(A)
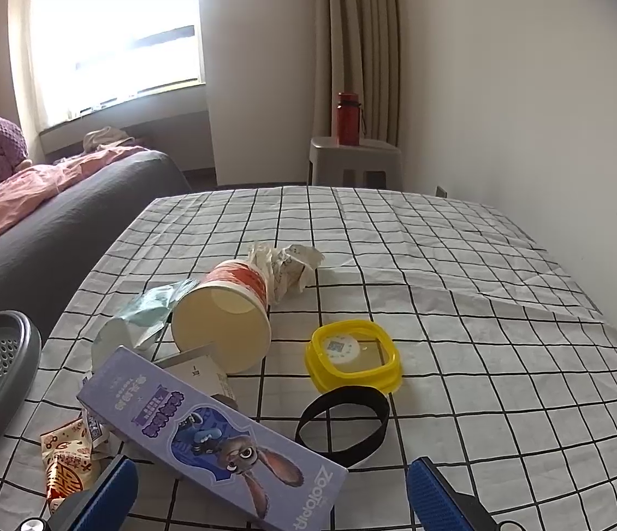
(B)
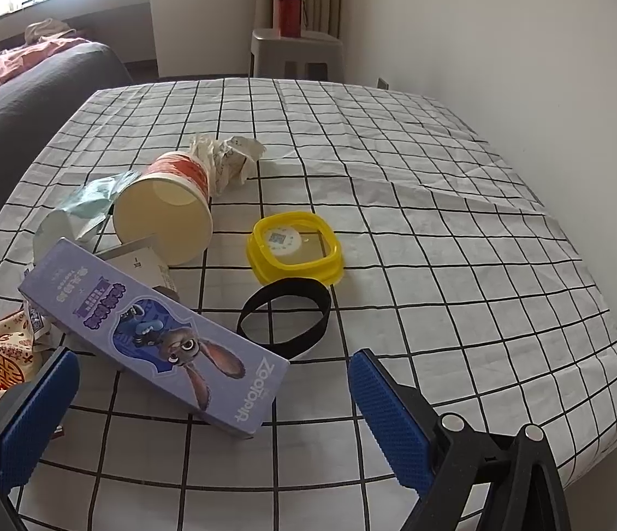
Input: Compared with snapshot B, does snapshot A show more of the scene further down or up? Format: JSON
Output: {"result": "up"}
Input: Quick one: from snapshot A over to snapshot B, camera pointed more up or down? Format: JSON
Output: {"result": "down"}
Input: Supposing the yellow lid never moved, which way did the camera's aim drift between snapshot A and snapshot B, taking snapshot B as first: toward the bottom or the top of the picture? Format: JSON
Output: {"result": "the top"}
